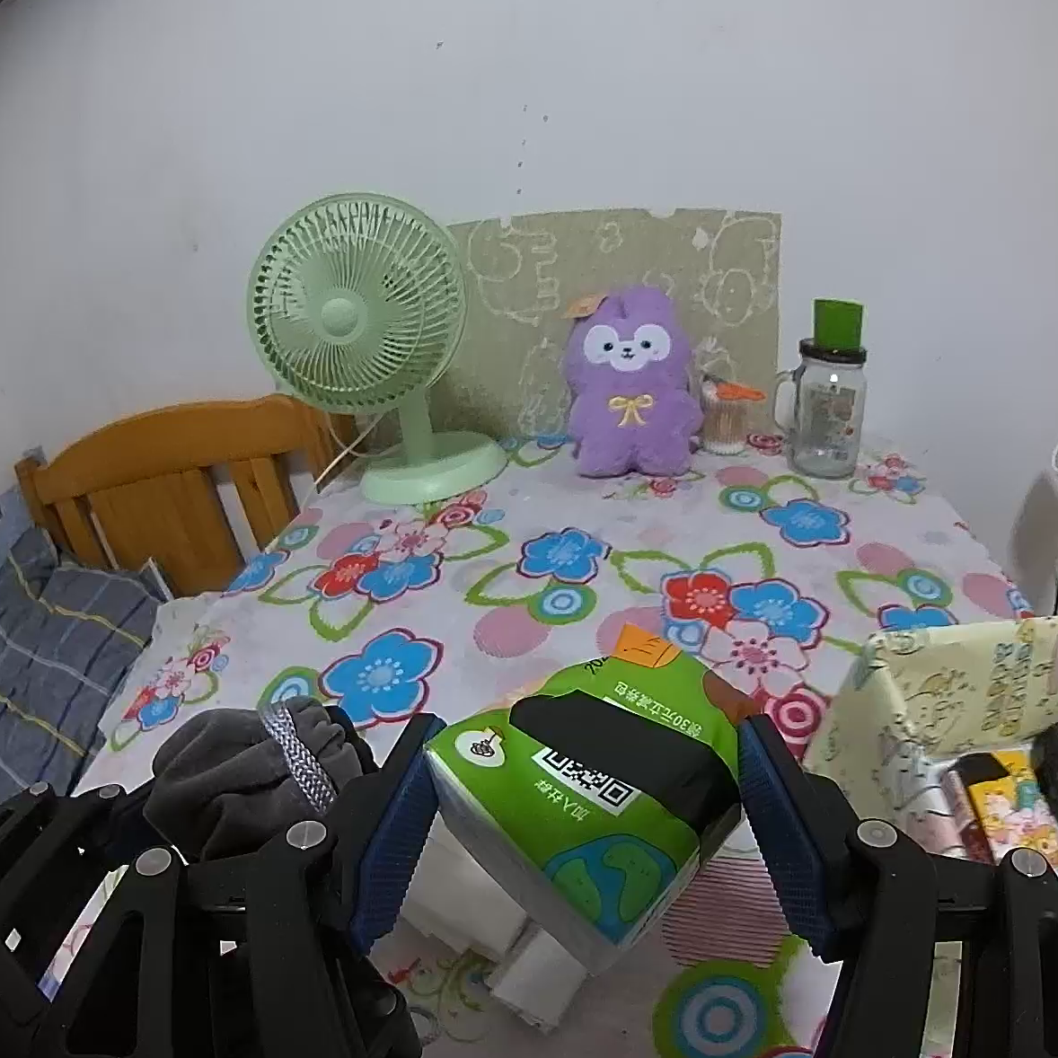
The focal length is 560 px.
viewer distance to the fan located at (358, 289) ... 15.3 in
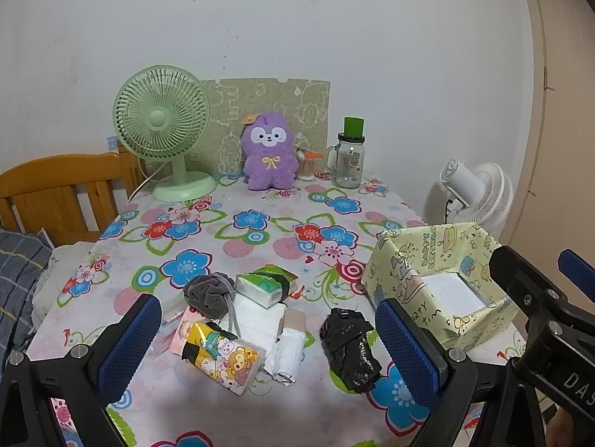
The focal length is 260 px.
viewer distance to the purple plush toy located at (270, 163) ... 24.8 in
